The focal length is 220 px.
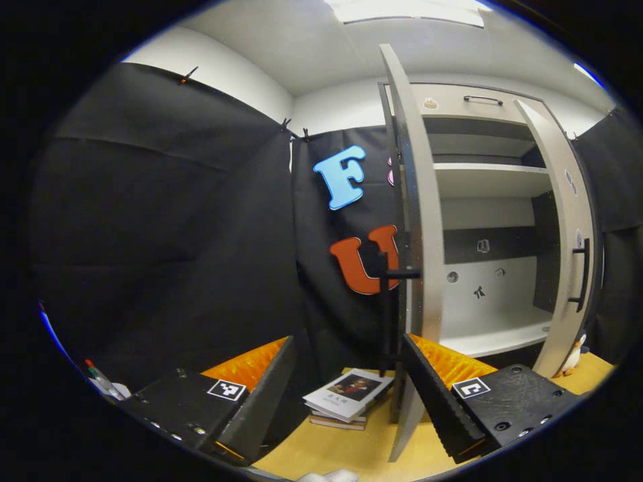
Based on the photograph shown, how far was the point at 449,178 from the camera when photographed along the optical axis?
395 mm

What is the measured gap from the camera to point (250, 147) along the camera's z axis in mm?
817

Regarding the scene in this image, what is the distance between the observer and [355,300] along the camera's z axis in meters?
0.999

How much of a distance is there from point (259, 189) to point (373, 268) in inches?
26.00

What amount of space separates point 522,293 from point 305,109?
2076 millimetres

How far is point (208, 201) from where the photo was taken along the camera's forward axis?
26.03 inches

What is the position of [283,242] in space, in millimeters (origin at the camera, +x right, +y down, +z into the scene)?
(-178, 9, 980)

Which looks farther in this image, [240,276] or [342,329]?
[342,329]

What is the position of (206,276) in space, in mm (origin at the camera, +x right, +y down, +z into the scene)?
(-394, 132, 637)

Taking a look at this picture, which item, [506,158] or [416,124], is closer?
[416,124]

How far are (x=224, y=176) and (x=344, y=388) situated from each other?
0.959 metres

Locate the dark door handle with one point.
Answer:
(389,274)

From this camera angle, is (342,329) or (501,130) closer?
(501,130)

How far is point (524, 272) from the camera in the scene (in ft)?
1.474

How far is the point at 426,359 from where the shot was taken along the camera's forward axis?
3.80 inches

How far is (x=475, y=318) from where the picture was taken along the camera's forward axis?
49.9 centimetres

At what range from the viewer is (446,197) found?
1.797 ft

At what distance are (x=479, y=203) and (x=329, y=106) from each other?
1.568 metres
